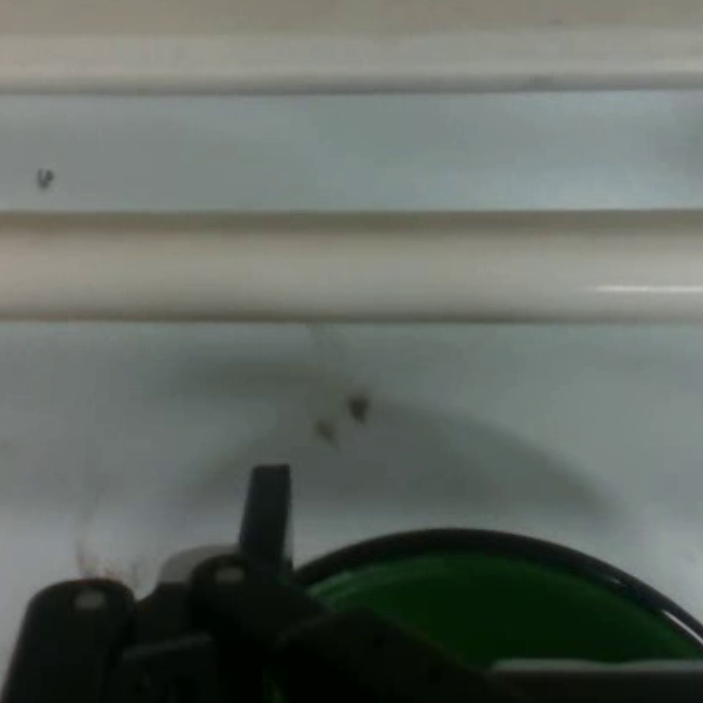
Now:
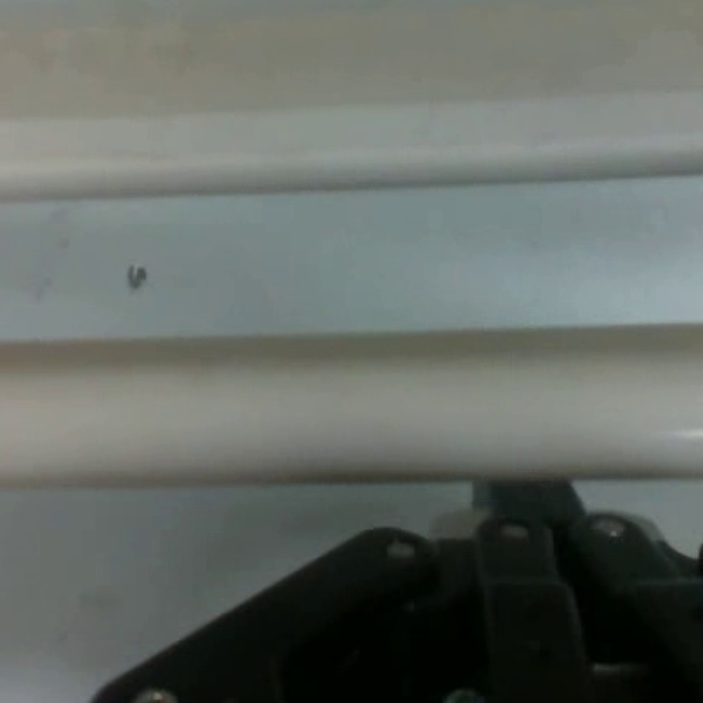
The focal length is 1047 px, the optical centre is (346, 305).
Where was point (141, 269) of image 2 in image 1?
[49, 171]
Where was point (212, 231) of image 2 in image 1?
[111, 140]
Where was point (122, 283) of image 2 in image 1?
[31, 183]
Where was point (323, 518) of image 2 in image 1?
[197, 382]
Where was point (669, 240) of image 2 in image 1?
[496, 157]
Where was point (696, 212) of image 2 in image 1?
[520, 134]
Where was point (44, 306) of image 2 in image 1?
out of view
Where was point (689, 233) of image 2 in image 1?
[513, 151]
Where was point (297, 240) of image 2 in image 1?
[184, 149]
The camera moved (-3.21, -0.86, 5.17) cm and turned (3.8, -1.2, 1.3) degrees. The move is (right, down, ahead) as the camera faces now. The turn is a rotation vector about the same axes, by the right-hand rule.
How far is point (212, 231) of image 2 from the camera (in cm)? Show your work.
Match in image 1: (111, 140)
Lens distortion: small
With the camera's turn undone = (111, 140) rotated by (-3.8, 1.2, -1.3) degrees = (133, 216)
Disparity in x = 133 − 212 = -79 px
Pixels from centre = 133 − 346 = -213 px
Depth = (focal length × move right − pixels from centre × move ahead) / disparity = (1047 × (-3.21) − (-213) × 5.17) / (-79) = (-3360.87 − (-1101.21)) / (-79) = -2259.66 / (-79) = 28.6 cm
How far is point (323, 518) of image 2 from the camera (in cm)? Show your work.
Match in image 1: (197, 382)
Lens distortion: small
With the camera's turn undone = (197, 382) rotated by (-3.8, 1.2, -1.3) degrees = (221, 455)
Disparity in x = 221 − 323 = -102 px
Pixels from centre = 221 − 346 = -125 px
Depth = (focal length × move right − pixels from centre × move ahead) / disparity = (1047 × (-3.21) − (-125) × 5.17) / (-102) = (-3360.87 − (-646.25)) / (-102) = -2714.62 / (-102) = 26.6 cm
